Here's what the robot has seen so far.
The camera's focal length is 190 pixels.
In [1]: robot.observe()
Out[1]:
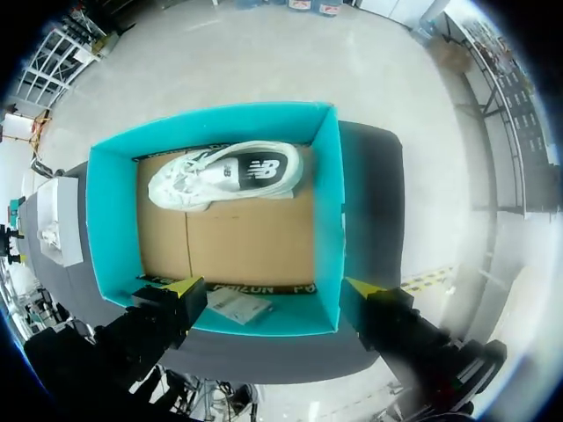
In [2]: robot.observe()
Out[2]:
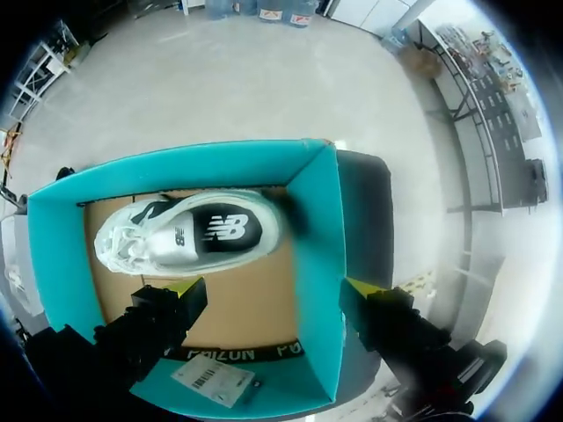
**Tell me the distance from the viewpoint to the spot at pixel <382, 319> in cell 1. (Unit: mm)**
Approximately 62 mm.

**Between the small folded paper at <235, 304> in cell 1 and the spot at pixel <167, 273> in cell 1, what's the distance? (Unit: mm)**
Straight line: 200 mm.

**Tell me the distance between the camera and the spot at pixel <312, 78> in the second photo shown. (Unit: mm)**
The depth is 1131 mm.

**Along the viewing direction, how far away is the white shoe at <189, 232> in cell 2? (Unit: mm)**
I'd estimate 184 mm.

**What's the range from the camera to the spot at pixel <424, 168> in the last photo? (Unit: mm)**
I'd estimate 1296 mm.

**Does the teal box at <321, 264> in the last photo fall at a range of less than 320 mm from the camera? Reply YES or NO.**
YES.

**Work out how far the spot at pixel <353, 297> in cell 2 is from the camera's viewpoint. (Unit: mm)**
The camera is 89 mm from the spot at pixel <353, 297> in cell 2.

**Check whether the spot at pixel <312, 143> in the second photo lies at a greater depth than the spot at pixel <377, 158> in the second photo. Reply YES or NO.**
NO.

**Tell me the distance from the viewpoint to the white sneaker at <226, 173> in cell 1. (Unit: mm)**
I'd estimate 261 mm.

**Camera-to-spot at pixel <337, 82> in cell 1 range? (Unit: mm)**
Somewhere near 324 mm.

